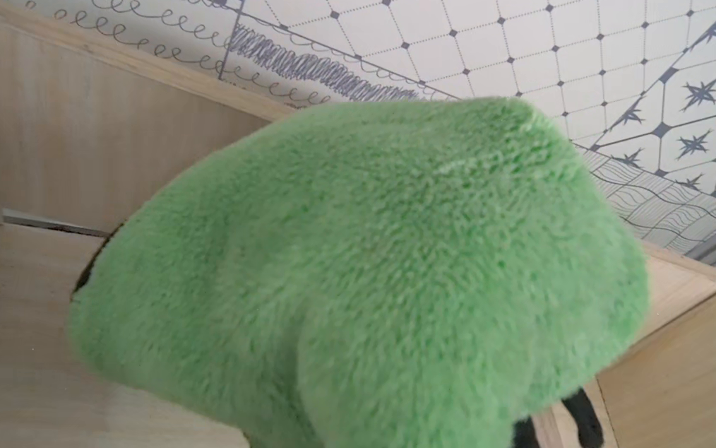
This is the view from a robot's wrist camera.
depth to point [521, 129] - 8.3 cm
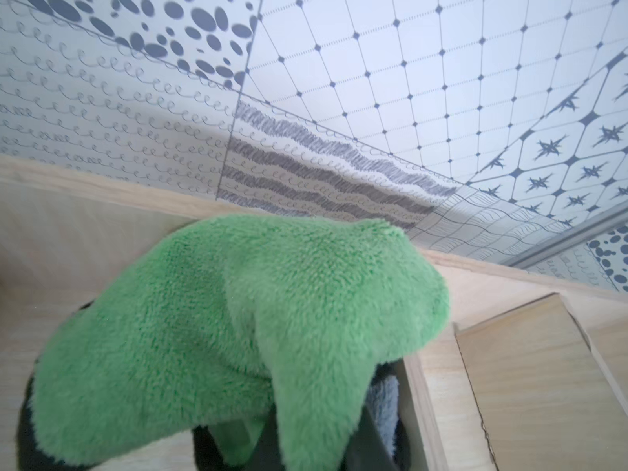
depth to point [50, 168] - 9.9 cm
